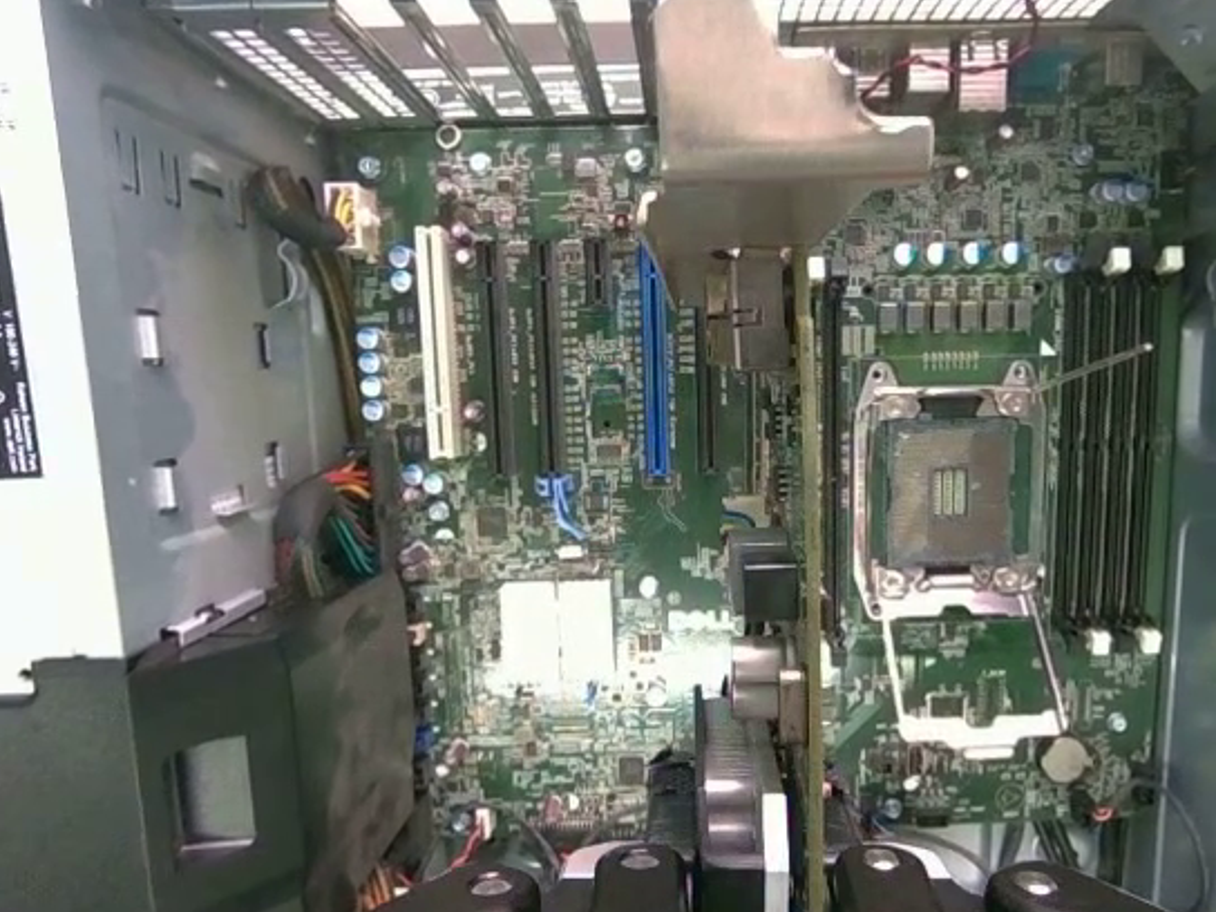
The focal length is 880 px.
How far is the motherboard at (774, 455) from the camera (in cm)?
34.8
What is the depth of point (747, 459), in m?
0.348
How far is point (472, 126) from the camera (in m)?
0.329
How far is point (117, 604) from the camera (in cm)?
20.6
